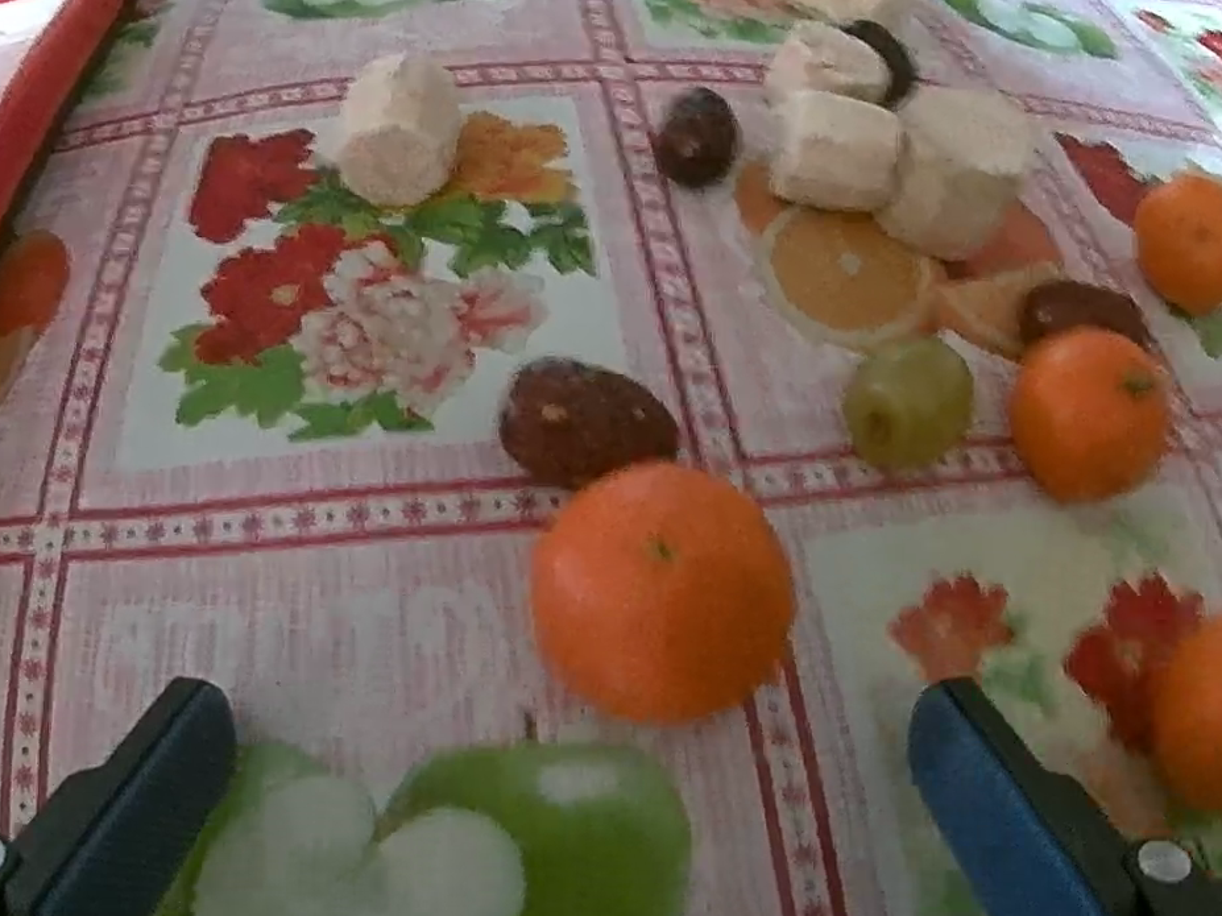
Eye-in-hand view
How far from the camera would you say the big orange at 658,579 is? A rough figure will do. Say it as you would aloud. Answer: Nine centimetres
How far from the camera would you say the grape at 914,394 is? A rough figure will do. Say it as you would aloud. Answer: Thirteen centimetres
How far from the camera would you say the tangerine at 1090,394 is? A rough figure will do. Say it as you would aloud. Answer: Twelve centimetres
